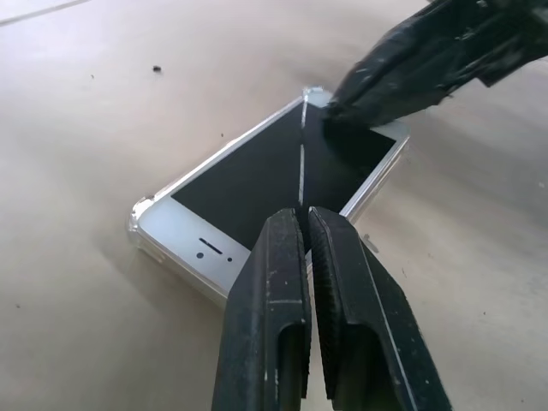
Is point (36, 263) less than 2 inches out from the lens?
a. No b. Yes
a
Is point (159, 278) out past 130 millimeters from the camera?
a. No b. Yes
a
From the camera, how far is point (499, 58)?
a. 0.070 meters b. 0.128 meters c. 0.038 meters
b
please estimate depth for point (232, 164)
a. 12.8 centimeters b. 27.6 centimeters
a
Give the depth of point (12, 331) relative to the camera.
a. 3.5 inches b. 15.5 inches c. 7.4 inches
a
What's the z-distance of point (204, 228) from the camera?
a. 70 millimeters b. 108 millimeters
b
